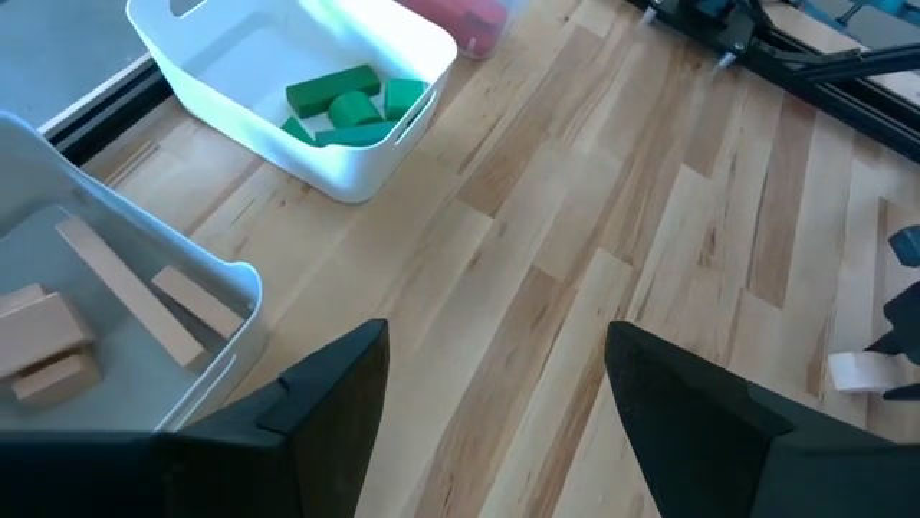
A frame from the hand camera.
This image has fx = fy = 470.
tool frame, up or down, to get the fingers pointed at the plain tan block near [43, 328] Move down.
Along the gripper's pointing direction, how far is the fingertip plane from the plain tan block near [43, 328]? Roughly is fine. It's 12 centimeters.
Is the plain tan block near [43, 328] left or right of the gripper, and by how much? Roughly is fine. 23 centimeters left or so.
